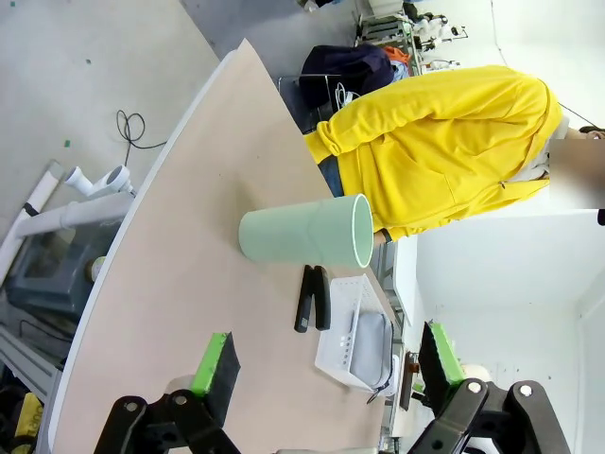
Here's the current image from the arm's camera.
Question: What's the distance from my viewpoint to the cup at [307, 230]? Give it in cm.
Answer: 39 cm.

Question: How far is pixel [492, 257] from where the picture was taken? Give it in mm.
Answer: 2764 mm.

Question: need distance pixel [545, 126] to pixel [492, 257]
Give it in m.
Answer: 2.37 m.

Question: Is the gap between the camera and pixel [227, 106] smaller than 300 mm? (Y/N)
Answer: N.

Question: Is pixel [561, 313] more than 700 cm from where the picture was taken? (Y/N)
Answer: N.

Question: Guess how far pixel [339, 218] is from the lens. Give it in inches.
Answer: 15 in.

